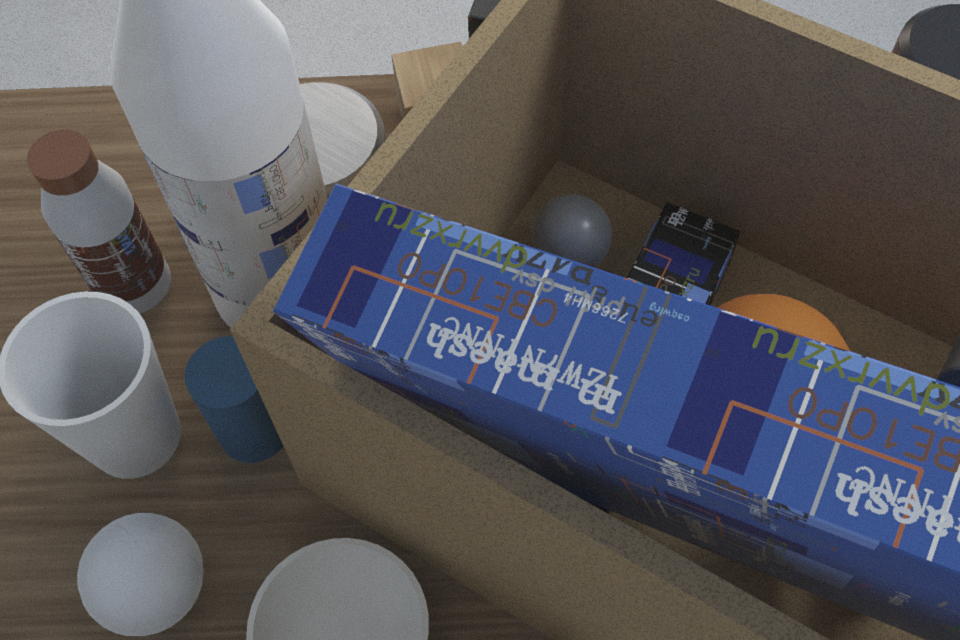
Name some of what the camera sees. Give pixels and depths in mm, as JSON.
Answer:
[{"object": "cup", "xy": [87, 375], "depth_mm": 550}]

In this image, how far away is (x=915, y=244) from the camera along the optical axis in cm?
54.0

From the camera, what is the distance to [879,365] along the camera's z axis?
0.967 feet

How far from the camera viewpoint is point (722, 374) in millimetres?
304

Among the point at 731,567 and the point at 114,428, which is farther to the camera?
the point at 731,567

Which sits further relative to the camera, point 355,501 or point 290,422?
point 355,501

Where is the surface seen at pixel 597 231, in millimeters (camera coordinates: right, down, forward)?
(64, -48, 581)

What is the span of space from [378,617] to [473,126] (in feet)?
0.787

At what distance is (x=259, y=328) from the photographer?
40.8cm

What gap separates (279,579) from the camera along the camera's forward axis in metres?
0.512

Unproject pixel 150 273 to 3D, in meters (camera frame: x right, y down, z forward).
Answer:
(-0.181, -0.026, 0.590)

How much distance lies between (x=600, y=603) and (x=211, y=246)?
248 mm

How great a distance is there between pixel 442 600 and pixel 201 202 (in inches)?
8.78

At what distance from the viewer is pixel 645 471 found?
1.094 ft

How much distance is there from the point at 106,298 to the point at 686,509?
0.290 m

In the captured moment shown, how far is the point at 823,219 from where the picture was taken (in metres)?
0.563

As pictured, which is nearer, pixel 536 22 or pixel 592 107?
pixel 536 22

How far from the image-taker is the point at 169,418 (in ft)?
1.780
